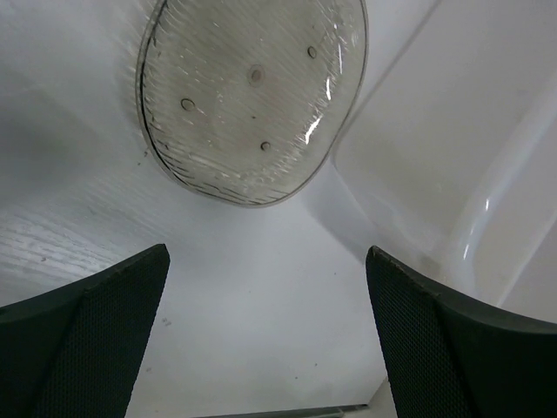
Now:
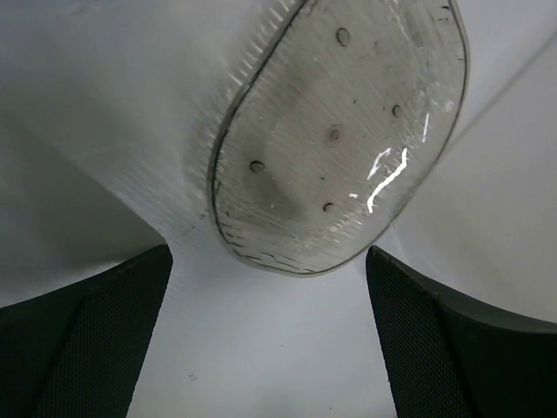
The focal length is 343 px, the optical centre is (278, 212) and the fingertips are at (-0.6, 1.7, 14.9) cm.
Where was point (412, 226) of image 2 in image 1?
[348, 161]
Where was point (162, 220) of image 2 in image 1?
[107, 156]
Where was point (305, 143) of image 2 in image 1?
[230, 83]
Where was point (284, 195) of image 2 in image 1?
[219, 134]
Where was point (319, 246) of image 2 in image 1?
[264, 183]
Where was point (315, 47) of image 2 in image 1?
out of view
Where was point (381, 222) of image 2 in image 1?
[318, 157]
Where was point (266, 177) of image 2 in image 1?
[199, 115]
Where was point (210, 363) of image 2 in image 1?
[181, 306]
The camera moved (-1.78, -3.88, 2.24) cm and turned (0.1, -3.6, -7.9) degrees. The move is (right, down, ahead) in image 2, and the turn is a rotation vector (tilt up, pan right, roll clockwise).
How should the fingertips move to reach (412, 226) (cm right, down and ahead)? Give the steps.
Match in image 1: (348, 161)
Lens distortion: small
Without the rotation = (348, 161) rotated by (-0.1, 3.6, 7.9) degrees = (377, 173)
Disparity in y = 173 - 226 = -53 px
Pixels from centre = 173 - 212 = -39 px
Depth = (focal length × move down - pixels from centre × move ahead) / disparity = (343 × (-3.88) - (-39) × 2.24) / (-53) = (-1330.84 - (-87.36)) / (-53) = -1243.48 / (-53) = 23.5 cm
Right of the camera = (x - centre x) × depth / focal length = (412 - 278) × 23.5 / 343 = 9.2 cm
Down from the camera = (y - centre y) × depth / focal length = (226 - 212) × 23.5 / 343 = 1.0 cm
From the fingertips = (right, down, depth) - fingertips = (9.2, 1.0, 23.5) - (-0.6, 1.7, 14.9) = (9.8, -0.7, 8.6) cm
Would closing now pinch that exact spot? no
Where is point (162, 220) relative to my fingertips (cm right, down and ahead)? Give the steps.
Match in image 1: (107, 156)
Lens distortion: small
Without the rotation = (107, 156) rotated by (-0.1, 3.6, 7.9) degrees = (142, 137)
Disparity in y = 137 - 220 = -83 px
Pixels from centre = 137 - 212 = -75 px
Depth = (focal length × move down - pixels from centre × move ahead) / disparity = (343 × (-3.88) - (-75) × 2.24) / (-83) = (-1330.84 - (-168)) / (-83) = -1162.84 / (-83) = 14.0 cm
Right of the camera = (x - centre x) × depth / focal length = (162 - 278) × 14.0 / 343 = -4.7 cm
Down from the camera = (y - centre y) × depth / focal length = (220 - 212) × 14.0 / 343 = 0.3 cm
From the fingertips = (right, down, depth) - fingertips = (-4.7, 0.3, 14.0) - (-0.6, 1.7, 14.9) = (-4.1, -1.4, -0.9) cm
Would closing now pinch that exact spot? maybe
